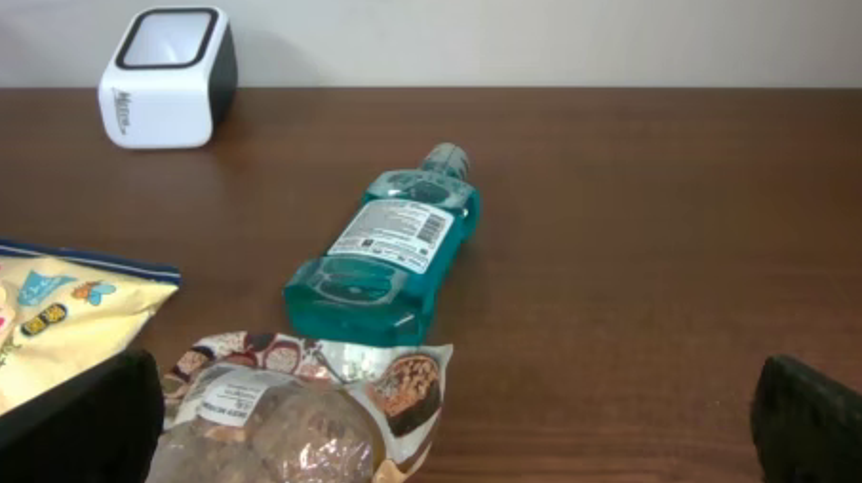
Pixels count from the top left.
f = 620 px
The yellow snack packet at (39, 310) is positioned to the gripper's left.
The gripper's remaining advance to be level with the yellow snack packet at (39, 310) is 17 centimetres.
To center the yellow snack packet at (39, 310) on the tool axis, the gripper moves 20 centimetres to the left and 12 centimetres down.
